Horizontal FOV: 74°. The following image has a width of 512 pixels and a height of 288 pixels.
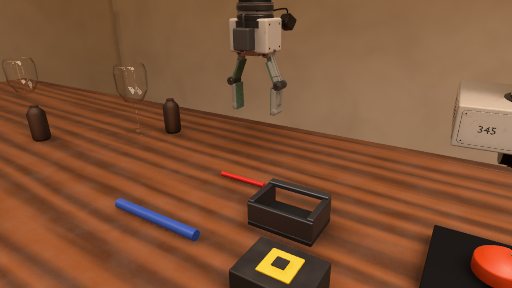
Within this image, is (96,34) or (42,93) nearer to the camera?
(42,93)

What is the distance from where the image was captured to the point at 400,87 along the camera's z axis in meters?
2.20

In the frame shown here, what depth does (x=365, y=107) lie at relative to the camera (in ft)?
7.75

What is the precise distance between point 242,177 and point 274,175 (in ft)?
0.21

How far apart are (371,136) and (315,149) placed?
5.881 ft

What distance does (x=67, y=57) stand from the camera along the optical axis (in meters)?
3.10

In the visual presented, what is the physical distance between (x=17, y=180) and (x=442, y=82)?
216.2cm

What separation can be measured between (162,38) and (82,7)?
77.3 centimetres

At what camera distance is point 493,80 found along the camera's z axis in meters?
1.92

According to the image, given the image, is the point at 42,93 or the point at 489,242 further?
the point at 42,93

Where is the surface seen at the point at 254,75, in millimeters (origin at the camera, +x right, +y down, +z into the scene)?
(-12, -552, 2758)

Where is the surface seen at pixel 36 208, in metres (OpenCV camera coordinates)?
(-0.350, 0.103, 0.546)

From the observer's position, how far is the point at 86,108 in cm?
107.9

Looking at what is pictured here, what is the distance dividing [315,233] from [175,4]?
115.36 inches

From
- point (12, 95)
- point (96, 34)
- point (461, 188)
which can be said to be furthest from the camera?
point (96, 34)

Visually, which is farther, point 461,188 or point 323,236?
point 461,188

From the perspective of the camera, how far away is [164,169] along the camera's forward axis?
669 mm

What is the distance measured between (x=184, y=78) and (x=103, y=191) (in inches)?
106.54

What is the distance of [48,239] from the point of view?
0.47 m

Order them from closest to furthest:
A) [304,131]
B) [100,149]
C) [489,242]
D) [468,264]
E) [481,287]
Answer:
1. [481,287]
2. [468,264]
3. [489,242]
4. [100,149]
5. [304,131]

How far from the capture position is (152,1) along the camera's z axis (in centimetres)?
307.8

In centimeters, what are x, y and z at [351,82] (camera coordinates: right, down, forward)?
(65.7, -42.3, 235.6)

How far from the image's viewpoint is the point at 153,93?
136.83 inches
